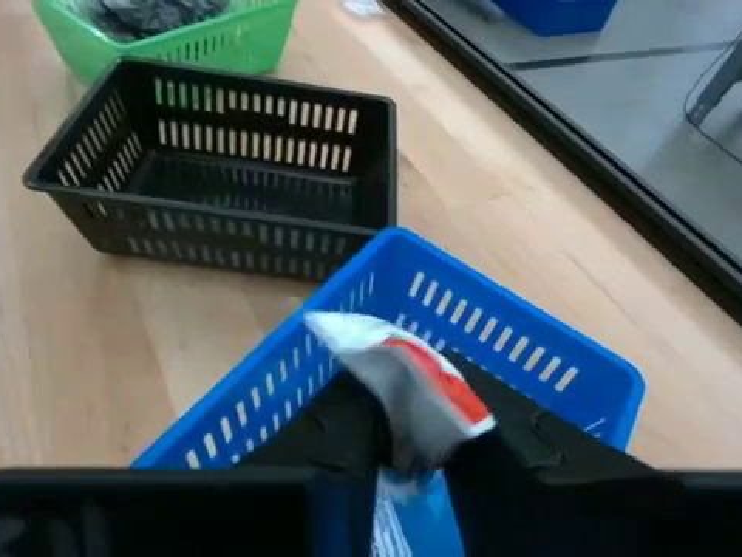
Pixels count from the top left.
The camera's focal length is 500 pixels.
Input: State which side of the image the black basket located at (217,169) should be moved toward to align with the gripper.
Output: Right.
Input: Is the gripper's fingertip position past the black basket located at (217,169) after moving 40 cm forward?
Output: Yep.
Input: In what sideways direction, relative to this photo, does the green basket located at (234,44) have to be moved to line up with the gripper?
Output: Right.
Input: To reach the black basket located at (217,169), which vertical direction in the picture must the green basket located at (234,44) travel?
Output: Down.
